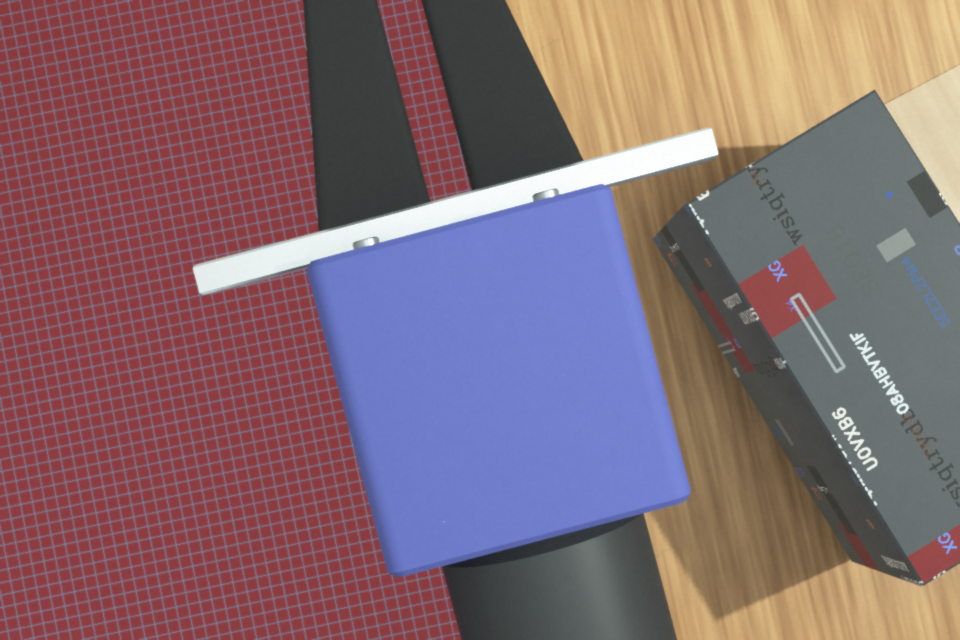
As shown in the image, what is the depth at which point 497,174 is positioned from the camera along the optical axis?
286mm

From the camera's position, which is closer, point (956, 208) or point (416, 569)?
point (416, 569)

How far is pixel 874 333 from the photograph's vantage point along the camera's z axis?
429mm

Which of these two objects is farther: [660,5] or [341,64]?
[660,5]

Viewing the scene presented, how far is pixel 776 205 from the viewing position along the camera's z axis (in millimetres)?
432

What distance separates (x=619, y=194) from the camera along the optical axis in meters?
0.516

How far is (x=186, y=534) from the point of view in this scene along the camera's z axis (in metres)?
1.420

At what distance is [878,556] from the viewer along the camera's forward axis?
45.8 cm

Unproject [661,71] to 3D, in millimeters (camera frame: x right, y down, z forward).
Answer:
(63, -87, 519)

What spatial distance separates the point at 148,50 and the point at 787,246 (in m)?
1.129

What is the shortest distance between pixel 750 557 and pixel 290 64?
103.9 cm

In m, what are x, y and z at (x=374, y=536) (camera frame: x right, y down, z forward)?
(-0.101, 0.207, 1.421)

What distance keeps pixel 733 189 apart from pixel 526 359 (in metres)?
0.184

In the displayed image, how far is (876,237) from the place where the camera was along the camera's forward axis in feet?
1.415

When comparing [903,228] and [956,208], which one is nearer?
[903,228]

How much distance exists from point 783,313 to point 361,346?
0.196 meters

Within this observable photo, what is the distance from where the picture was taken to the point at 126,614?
1415 mm
